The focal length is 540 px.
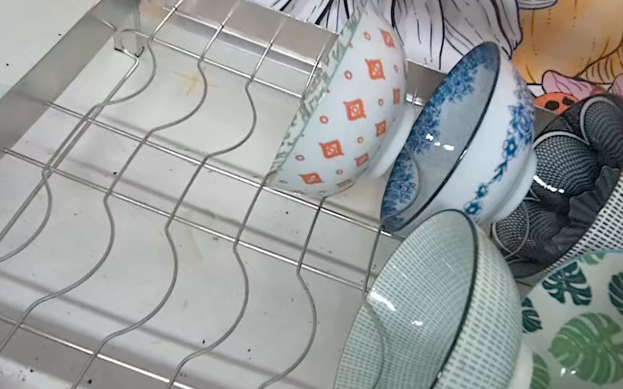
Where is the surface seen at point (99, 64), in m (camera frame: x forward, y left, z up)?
(0.430, 0.161, 0.092)

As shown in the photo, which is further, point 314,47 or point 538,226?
point 314,47

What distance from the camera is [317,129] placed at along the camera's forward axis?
274 millimetres

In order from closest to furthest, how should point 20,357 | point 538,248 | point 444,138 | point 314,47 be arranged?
point 20,357 < point 538,248 < point 444,138 < point 314,47

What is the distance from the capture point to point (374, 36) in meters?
0.280

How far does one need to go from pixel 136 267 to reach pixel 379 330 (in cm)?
15.0

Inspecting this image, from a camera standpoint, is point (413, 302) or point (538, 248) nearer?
point (413, 302)

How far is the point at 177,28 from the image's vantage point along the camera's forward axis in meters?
0.417

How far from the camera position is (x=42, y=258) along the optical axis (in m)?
0.325

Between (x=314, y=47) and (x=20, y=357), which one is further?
(x=314, y=47)

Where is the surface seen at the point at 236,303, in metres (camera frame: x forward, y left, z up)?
(0.325, 0.044, -0.063)

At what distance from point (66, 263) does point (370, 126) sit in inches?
7.60

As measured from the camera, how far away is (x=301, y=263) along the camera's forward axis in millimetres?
343

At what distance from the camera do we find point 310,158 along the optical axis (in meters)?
0.283

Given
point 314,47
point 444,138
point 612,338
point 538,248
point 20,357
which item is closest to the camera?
point 612,338

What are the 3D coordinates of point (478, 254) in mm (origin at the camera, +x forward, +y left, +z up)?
(205, -65, -22)

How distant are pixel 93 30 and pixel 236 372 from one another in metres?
0.226

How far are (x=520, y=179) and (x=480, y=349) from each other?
0.407 ft

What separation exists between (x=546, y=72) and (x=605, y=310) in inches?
9.55

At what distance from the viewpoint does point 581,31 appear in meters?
0.412

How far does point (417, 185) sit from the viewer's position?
0.354 m

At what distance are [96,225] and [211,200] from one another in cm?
7.2

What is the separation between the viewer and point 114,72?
428 millimetres
